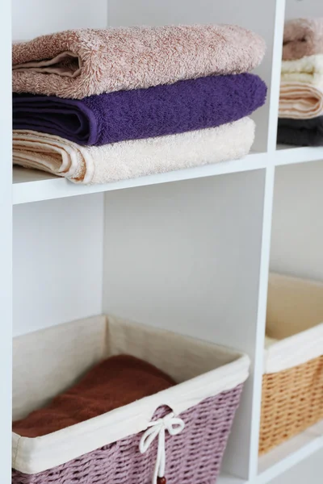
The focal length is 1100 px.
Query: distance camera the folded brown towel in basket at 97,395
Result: Approximately 157.2cm.
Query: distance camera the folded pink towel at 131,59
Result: Approximately 123.2cm.
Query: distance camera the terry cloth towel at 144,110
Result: Approximately 125.7cm.
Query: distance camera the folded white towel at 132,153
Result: Approximately 125.9cm.
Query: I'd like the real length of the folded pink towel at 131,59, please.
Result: It measures roughly 28.6cm.
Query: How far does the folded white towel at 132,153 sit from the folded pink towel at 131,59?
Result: The distance is about 10.7cm.
